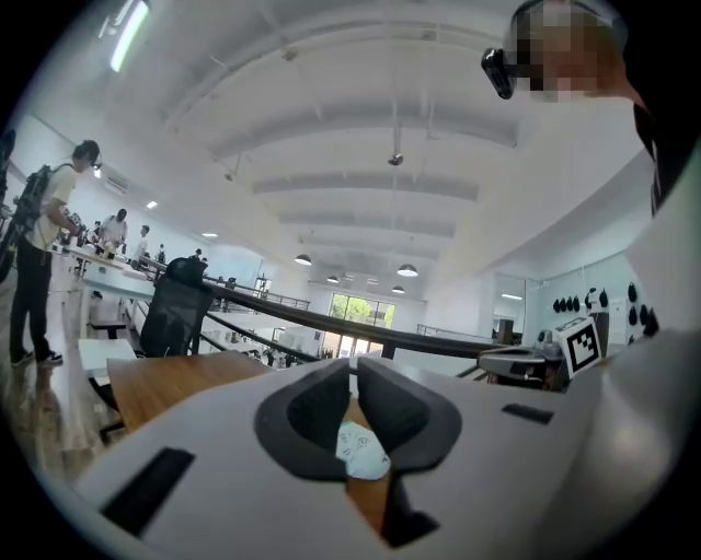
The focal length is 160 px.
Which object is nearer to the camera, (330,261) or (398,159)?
(398,159)

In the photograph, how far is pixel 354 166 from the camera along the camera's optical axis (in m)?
2.916

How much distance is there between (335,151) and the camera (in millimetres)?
2577

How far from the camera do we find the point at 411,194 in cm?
319.7

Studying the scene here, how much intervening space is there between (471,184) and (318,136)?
2.938 m

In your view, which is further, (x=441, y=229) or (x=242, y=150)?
(x=441, y=229)

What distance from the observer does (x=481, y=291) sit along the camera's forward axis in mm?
2777

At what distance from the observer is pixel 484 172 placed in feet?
7.069

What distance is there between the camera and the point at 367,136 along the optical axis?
2.156m

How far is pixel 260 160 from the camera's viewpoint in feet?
9.353

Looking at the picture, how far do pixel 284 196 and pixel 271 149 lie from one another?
59.95 inches

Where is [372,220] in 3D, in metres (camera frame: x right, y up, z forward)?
(0.655, 1.600, 4.451)

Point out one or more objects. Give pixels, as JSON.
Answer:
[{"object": "long white ceiling strip light", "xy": [127, 32]}]

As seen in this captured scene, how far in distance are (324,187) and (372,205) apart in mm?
1238

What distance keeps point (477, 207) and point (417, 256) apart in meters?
2.449

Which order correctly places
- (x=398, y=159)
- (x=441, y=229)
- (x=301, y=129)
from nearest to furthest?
1. (x=398, y=159)
2. (x=301, y=129)
3. (x=441, y=229)

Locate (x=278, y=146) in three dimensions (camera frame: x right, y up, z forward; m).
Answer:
(-1.333, 2.484, 2.482)

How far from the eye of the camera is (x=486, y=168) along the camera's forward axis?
2071mm
